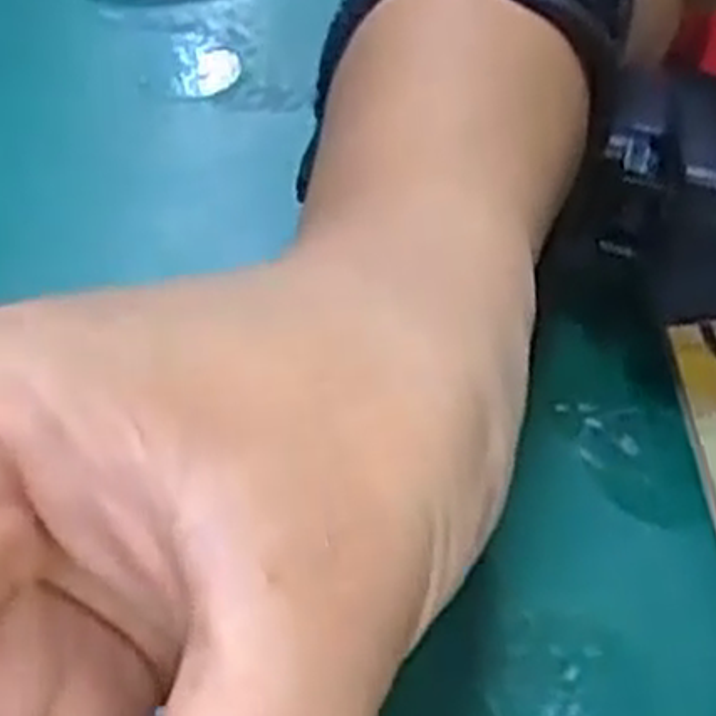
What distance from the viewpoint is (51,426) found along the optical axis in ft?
0.44

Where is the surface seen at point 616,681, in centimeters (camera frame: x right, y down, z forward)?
(4.4, 5.6, 23.6)

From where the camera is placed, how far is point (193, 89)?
339 millimetres

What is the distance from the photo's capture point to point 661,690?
0.24 meters

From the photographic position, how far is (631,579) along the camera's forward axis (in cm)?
25.1

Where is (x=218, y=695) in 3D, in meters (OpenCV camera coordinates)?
(-0.013, 0.032, 0.125)

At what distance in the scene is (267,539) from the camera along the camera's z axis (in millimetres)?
133

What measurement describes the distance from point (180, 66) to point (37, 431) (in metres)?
0.23

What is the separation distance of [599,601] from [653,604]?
1.0 cm

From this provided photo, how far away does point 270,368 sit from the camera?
0.15 meters

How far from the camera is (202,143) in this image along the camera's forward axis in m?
0.32

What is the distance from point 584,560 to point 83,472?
139 mm

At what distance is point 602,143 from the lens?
10.51 inches

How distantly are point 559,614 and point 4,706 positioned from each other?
0.397 feet

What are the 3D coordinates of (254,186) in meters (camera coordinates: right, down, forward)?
(-0.025, -0.042, 0.312)

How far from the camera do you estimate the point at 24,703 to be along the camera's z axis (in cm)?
14.9

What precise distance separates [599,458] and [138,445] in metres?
0.15
